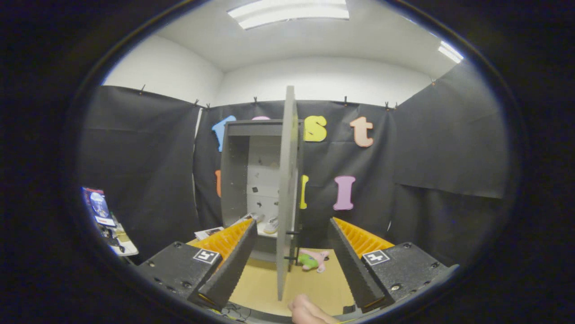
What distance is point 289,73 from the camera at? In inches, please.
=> The camera is separated from point 289,73 by 56.1 in.
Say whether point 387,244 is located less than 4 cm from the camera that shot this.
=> No
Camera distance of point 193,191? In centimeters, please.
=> Seen from the camera, point 193,191 lies at a depth of 113.5 cm.
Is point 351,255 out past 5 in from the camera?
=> No
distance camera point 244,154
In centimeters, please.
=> Point 244,154 lies at roughly 89.4 cm from the camera.
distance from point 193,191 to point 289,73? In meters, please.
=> Point 289,73 lies at a distance from point 193,191 of about 1.841 m.
